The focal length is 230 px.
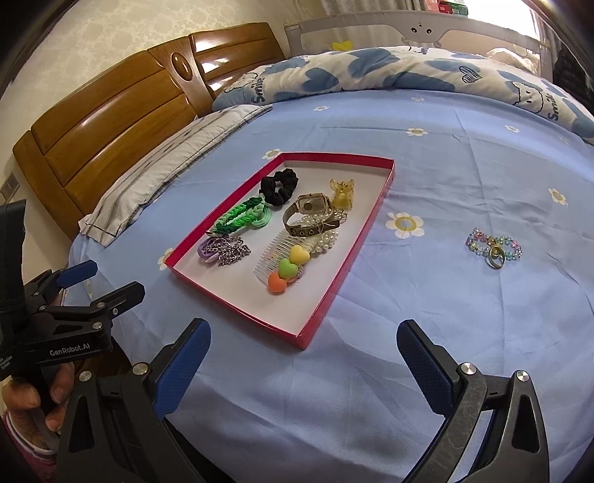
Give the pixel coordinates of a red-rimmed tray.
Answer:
[339, 263]

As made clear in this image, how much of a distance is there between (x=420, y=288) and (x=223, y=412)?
205 millimetres

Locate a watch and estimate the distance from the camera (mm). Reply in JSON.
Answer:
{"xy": [310, 213], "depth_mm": 268}

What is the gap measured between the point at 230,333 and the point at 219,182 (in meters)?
0.34

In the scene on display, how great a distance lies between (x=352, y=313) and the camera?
0.19 metres

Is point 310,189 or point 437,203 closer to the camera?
point 437,203

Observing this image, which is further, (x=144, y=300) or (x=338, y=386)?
(x=144, y=300)

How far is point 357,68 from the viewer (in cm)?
63.4

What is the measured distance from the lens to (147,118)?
0.69m

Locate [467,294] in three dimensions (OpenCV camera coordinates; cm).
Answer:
(15.3, 3.6, 16.9)

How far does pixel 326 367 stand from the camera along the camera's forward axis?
6.41 inches

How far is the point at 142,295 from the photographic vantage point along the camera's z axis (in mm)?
154

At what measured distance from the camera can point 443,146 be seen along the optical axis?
1.104 ft

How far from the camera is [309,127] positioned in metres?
0.52

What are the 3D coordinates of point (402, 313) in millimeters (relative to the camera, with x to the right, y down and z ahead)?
(86, 49, 177)

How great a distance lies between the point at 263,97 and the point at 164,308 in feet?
2.97

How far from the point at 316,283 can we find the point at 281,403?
4.52 inches

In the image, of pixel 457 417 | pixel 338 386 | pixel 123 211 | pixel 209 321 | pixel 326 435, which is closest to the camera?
pixel 457 417

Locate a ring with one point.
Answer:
(495, 250)

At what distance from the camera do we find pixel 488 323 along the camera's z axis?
144 millimetres
